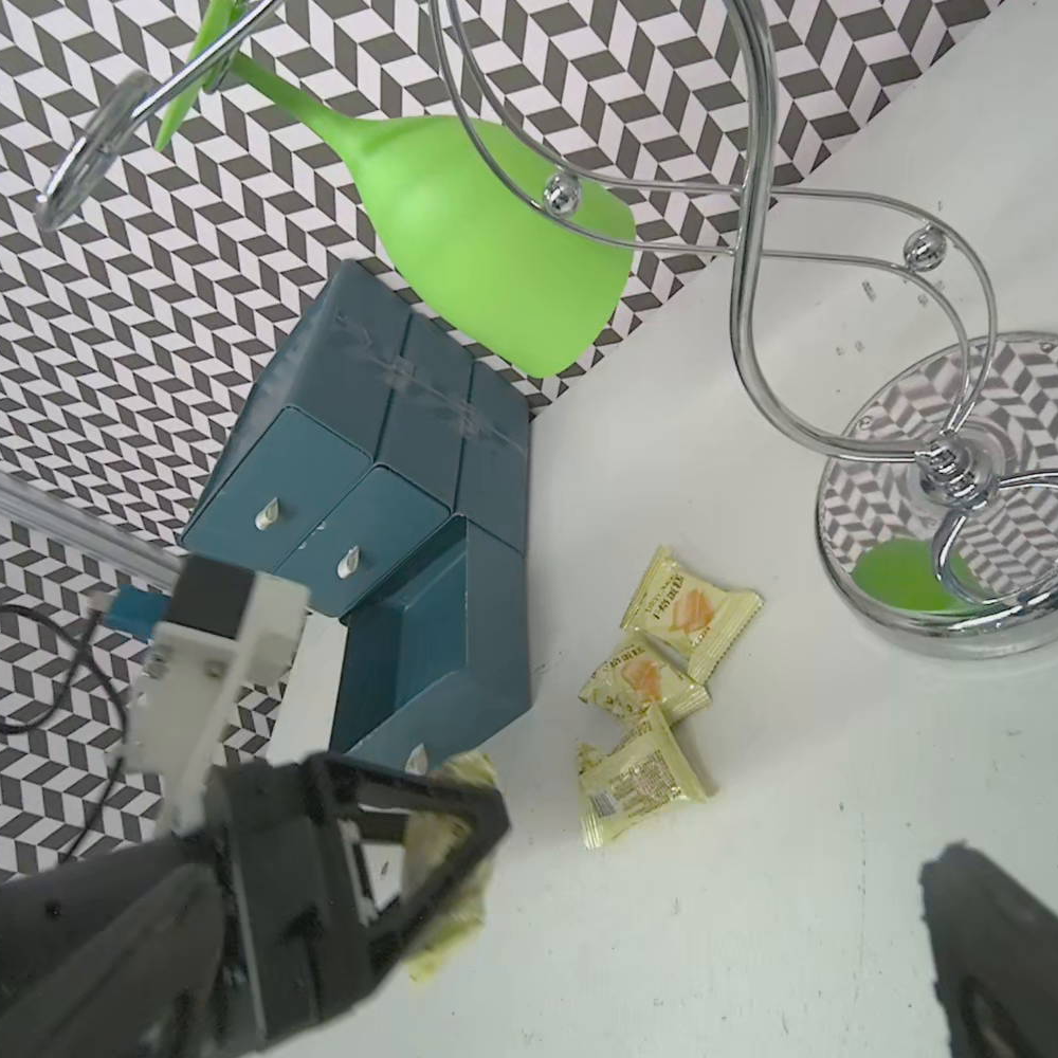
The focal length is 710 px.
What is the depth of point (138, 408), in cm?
79.0
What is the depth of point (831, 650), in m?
0.332
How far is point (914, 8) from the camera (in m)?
0.495
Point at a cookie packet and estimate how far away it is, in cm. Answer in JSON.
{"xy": [641, 777], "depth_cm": 36.4}
